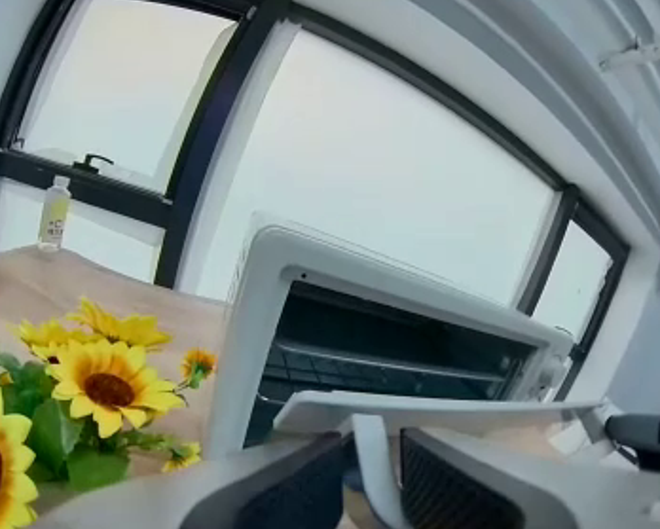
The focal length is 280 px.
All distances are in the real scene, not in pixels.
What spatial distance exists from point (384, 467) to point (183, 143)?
3.592 feet

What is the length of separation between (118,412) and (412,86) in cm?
132.7

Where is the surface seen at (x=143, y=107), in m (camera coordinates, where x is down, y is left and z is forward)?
(-0.577, 0.688, 0.894)

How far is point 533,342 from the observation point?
0.922 feet

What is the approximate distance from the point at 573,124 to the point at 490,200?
1.666 feet

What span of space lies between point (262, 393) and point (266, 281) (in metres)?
0.097

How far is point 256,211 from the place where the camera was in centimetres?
105.3

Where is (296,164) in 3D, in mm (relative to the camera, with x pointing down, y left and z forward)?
(-378, 127, 1049)

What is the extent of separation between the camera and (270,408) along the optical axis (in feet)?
0.699

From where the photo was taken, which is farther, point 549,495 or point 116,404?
point 116,404

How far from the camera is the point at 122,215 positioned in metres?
0.926

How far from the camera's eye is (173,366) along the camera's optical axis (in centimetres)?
41.1

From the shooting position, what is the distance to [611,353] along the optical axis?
1.358 metres

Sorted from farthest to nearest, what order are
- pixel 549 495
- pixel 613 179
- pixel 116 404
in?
pixel 613 179, pixel 116 404, pixel 549 495

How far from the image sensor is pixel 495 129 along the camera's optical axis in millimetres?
1118

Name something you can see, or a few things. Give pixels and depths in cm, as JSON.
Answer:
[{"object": "handle bar", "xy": [376, 476], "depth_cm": 9.2}]

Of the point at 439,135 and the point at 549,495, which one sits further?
the point at 439,135

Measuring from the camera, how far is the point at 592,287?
1.474 metres
